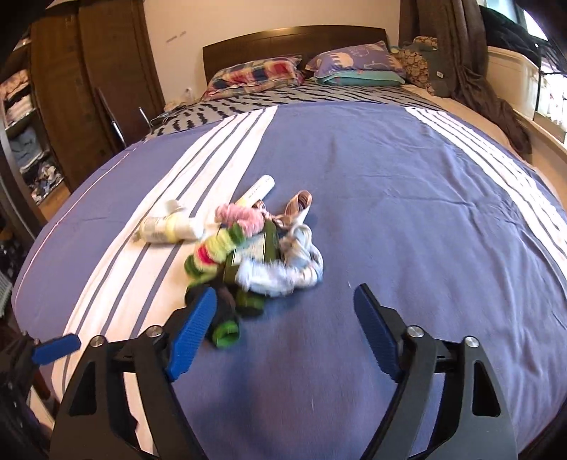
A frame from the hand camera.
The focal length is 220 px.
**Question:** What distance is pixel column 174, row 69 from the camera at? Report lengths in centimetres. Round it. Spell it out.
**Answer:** One hundred forty-one centimetres.

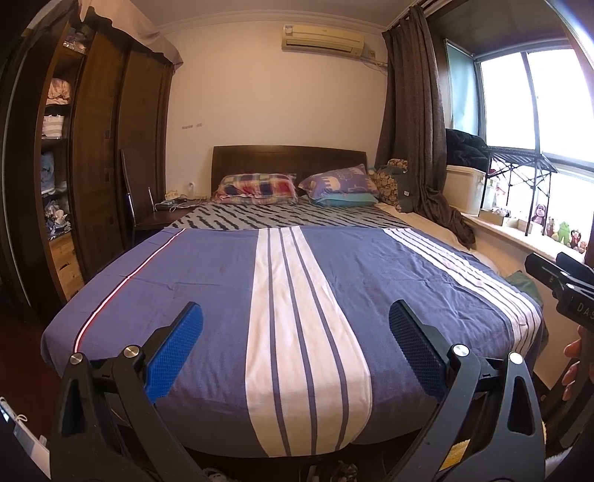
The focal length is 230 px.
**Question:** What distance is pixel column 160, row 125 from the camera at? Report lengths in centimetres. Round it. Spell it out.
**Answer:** One hundred seventy-eight centimetres.

